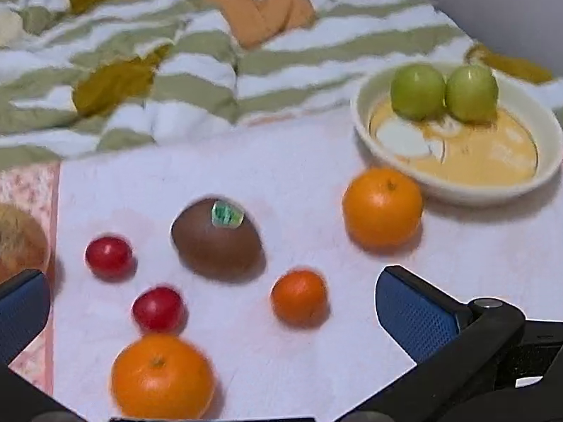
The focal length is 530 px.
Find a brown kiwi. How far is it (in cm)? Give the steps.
Position in the image: (214, 237)
Edge pixels: (200, 200), (233, 279)
Size in pixels = sqrt((233 - 200)^2 + (279 - 200)^2) = 86 px
Real size: about 5.9 cm
Depth = focal length * real size / size in pixels = 530 * 5.9 / 86 = 36.4 cm
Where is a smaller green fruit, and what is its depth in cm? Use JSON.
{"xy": [419, 84], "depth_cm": 45.6}
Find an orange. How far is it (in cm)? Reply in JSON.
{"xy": [160, 377], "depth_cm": 26.1}
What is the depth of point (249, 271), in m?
0.365
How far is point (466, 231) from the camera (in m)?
0.374
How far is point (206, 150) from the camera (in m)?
0.470
